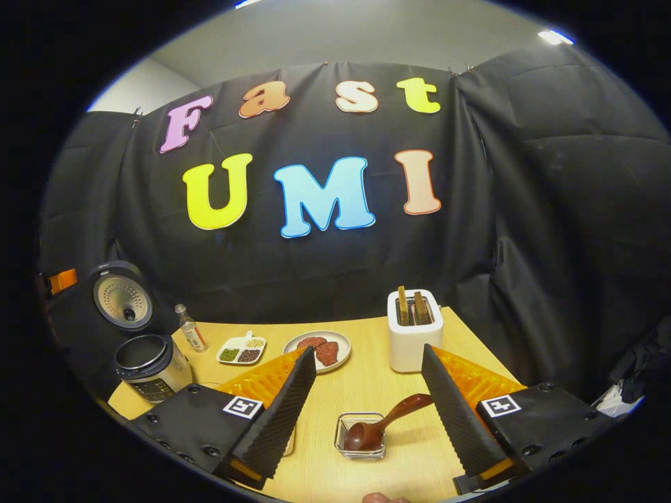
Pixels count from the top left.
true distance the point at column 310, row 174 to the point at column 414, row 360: 74.3 centimeters
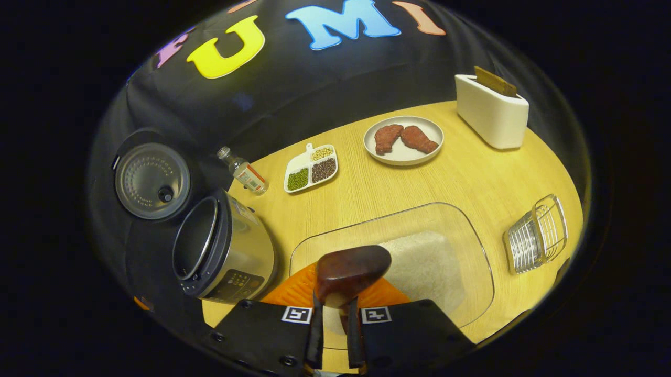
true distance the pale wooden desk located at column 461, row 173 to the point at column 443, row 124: 21.2 centimeters
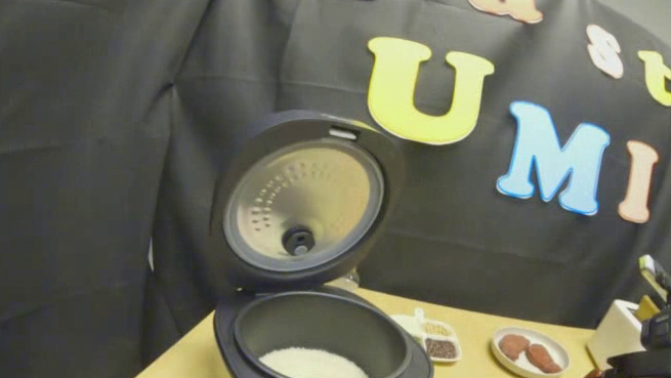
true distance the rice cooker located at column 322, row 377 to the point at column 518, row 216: 76.4 centimeters
